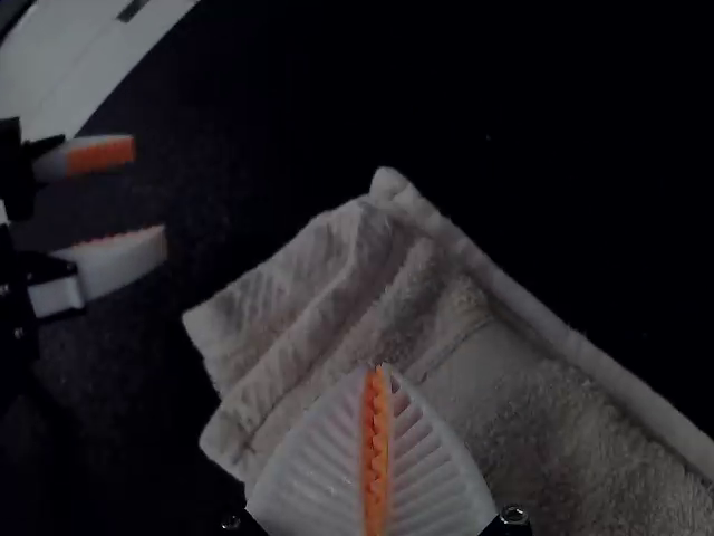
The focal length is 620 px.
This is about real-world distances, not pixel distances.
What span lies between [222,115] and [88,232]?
0.12 metres

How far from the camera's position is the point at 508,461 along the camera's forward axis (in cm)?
18.8

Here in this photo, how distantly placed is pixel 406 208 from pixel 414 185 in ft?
0.08

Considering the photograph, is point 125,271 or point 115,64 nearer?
point 125,271

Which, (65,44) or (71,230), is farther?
(65,44)

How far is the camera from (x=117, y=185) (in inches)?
14.92

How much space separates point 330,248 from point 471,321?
0.194 feet

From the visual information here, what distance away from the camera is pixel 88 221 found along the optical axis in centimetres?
37.9

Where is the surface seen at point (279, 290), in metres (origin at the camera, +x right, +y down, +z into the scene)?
(-0.033, 0.004, 0.236)

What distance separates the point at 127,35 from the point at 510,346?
19.33 inches

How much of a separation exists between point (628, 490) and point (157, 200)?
11.66 inches

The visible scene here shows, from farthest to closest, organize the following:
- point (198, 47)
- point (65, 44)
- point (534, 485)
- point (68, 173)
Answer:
point (65, 44)
point (198, 47)
point (68, 173)
point (534, 485)

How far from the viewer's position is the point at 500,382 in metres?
0.20

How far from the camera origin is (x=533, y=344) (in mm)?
204

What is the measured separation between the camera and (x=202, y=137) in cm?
35.2

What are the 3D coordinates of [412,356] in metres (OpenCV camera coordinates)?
(0.016, 0.027, 0.214)

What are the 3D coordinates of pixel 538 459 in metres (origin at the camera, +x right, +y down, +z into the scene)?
(0.056, 0.058, 0.184)

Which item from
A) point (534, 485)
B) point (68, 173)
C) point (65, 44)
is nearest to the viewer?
point (534, 485)

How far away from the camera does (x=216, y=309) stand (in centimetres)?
23.8

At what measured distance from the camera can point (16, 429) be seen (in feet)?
1.09

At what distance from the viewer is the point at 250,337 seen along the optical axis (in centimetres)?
23.6

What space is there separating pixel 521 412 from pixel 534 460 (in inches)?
0.68

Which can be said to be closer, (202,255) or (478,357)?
(478,357)
